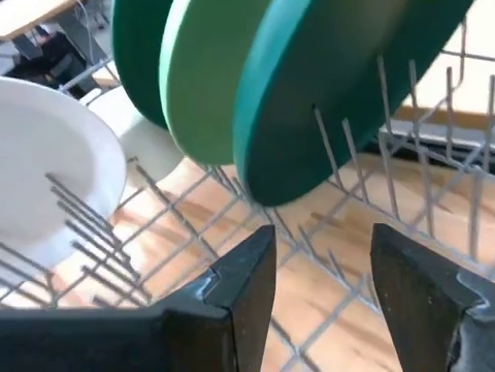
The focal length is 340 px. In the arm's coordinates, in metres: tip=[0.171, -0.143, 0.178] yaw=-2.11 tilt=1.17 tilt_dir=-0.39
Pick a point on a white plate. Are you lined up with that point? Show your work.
White plate: at (35, 134)
Spot straight below the gripper: below the image
Error right in the image ≈ -0.253 m
Error up in the image ≈ 0.172 m
Image right, in the arm's axes = (cos(yaw), sin(yaw)) = (cos(-2.11), sin(-2.11)) = (-0.513, -0.858)
Image up, in the arm's axes = (-sin(yaw), cos(yaw)) = (0.858, -0.513)
Move = error right × image right + error up × image up = -0.253 × (-0.513, -0.858) + 0.172 × (0.858, -0.513) = (0.277, 0.129) m
Goal = tip + move = (0.171, -0.143) + (0.277, 0.129) = (0.448, -0.014) m
Length of the move = √(0.277² + 0.129²) = 0.306 m
Lined up (within 0.02 m)? 0.306 ≥ 0.02, so no
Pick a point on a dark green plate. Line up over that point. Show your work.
Dark green plate: at (416, 24)
Spot straight below the gripper: below the image
Error right in the image ≈ 0.084 m
Error up in the image ≈ 0.241 m
Image right, in the arm's axes = (cos(yaw), sin(yaw)) = (cos(-2.11), sin(-2.11)) = (-0.513, -0.858)
Image up, in the arm's axes = (-sin(yaw), cos(yaw)) = (0.858, -0.513)
Move = error right × image right + error up × image up = 0.084 × (-0.513, -0.858) + 0.241 × (0.858, -0.513) = (0.164, -0.196) m
Goal = tip + move = (0.171, -0.143) + (0.164, -0.196) = (0.335, -0.339) m
Length of the move = √(0.164² + (-0.196)²) = 0.256 m
Lined up before the move (within 0.02 m)? 0.256 ≥ 0.02, so no
